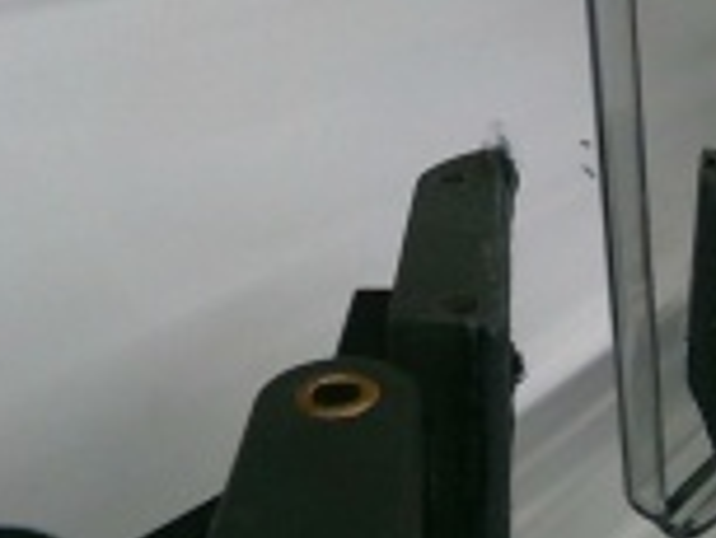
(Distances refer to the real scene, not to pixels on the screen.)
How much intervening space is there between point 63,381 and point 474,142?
0.316 ft

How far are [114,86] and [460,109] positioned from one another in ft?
0.230

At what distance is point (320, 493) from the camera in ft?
0.190

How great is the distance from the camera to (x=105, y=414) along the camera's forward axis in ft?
0.499

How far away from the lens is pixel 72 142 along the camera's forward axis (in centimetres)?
18.2

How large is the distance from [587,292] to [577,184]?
0.030 meters

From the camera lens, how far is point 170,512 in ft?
0.477

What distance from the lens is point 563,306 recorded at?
18.8cm

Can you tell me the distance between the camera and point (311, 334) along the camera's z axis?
0.169 m

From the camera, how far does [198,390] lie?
6.24 inches

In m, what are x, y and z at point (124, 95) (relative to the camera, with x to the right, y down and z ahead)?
(-0.042, -0.032, 0.192)

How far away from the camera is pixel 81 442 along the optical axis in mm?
149

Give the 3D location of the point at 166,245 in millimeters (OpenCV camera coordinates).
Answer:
(-30, -4, 173)

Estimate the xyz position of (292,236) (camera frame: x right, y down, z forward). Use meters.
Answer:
(-0.011, -0.006, 0.182)

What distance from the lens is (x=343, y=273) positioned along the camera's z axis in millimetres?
179
